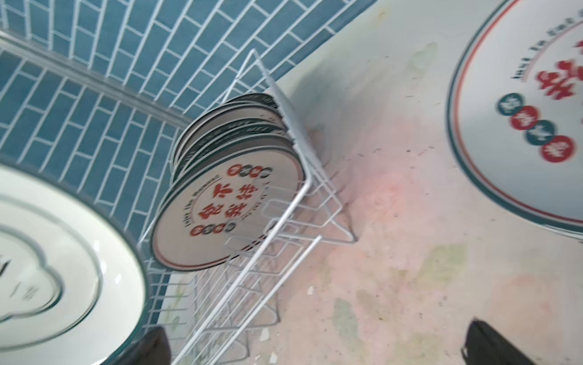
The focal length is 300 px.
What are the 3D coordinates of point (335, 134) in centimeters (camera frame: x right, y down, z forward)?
(6.5, -6.4, 42.5)

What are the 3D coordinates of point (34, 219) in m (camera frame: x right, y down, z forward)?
(-0.147, 0.019, 0.185)

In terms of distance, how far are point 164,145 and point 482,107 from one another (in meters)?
0.843

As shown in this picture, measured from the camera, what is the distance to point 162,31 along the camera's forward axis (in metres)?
0.645

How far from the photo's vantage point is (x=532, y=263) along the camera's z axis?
0.200 meters

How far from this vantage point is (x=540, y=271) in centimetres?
19.4

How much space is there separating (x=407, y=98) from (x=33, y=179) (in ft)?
1.083

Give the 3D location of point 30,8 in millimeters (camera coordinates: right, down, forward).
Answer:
(-538, -339, 651)

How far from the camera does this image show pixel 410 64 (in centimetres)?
34.7

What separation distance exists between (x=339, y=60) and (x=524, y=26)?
28.9 centimetres

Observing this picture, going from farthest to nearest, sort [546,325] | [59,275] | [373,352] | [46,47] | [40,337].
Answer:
[46,47] > [373,352] > [40,337] > [59,275] > [546,325]

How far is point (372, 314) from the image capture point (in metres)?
0.290

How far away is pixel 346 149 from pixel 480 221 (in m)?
0.193

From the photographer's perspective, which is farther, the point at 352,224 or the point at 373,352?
the point at 352,224

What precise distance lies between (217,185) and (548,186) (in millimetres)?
296

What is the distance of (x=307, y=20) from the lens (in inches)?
21.50

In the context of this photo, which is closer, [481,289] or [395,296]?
[481,289]

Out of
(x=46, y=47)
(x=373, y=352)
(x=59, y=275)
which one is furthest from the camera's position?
(x=46, y=47)

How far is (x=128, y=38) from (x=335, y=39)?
47.0 centimetres

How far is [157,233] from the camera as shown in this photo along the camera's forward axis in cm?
33.7

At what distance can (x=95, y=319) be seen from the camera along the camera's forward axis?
0.750 ft

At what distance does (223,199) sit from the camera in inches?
14.44

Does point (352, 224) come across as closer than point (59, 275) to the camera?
No
